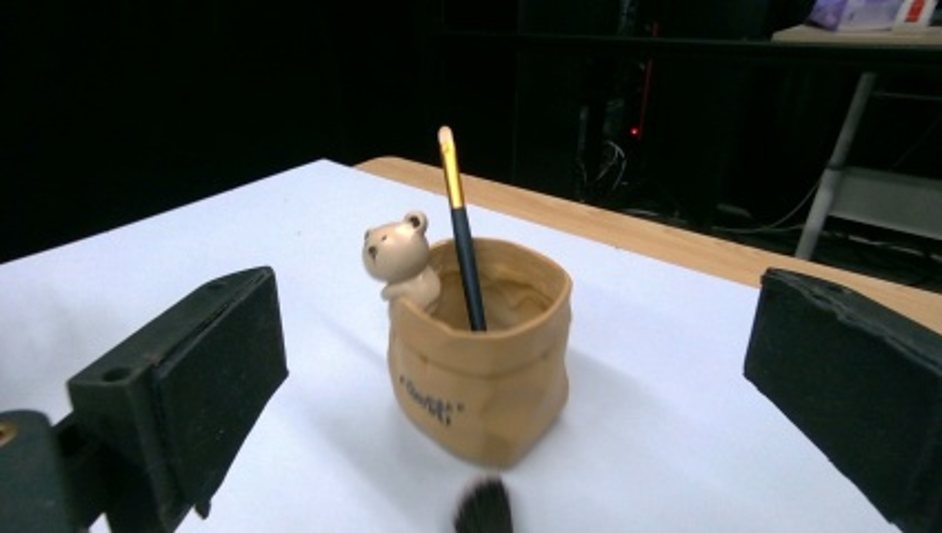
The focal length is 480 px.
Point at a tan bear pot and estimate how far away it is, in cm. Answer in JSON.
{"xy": [478, 383], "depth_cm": 18.2}
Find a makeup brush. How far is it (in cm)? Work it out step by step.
Location: (478, 505)
Edges: (461, 505), (507, 505)
Size in pixels = 507 - 461 = 46 px
True size ~ 1.7 cm
Depth = focal length * true size / size in pixels = 480 * 1.7 / 46 = 17.7 cm
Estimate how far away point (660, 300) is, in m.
0.31
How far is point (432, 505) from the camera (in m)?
0.20
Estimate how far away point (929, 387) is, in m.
0.06
